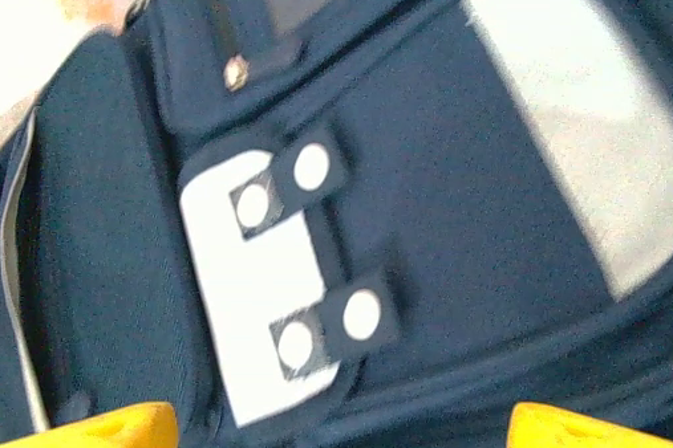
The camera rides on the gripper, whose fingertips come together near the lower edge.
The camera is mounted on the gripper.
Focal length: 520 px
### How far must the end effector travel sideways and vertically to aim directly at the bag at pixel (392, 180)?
Right: 1.7 cm, up: 0.8 cm

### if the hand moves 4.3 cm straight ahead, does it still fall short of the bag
Yes

